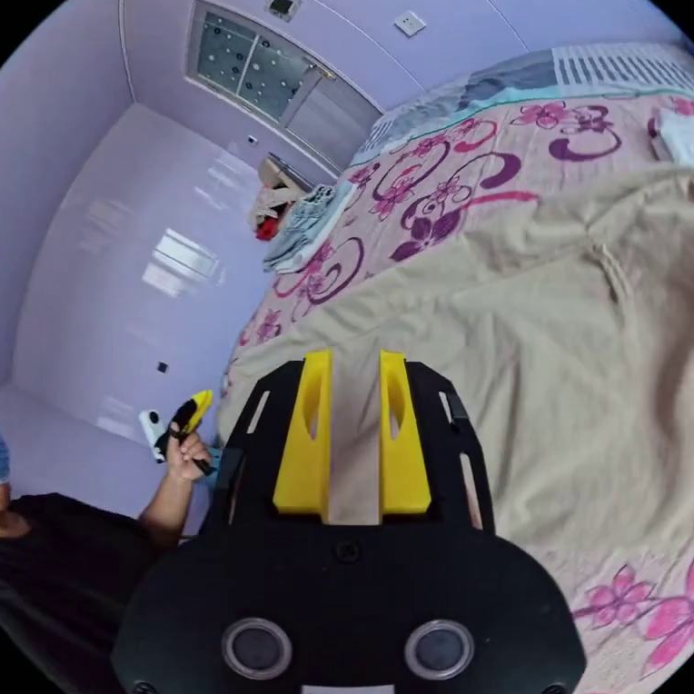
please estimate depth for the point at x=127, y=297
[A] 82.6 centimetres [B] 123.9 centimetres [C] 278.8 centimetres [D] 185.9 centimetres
D
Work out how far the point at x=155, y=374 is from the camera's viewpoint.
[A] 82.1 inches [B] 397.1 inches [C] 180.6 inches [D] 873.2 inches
A
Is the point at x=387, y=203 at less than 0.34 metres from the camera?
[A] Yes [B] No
B
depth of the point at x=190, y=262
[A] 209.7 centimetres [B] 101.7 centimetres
A
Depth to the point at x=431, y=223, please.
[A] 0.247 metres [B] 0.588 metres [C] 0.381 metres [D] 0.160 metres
C
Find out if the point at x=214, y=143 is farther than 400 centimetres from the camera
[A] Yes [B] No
B
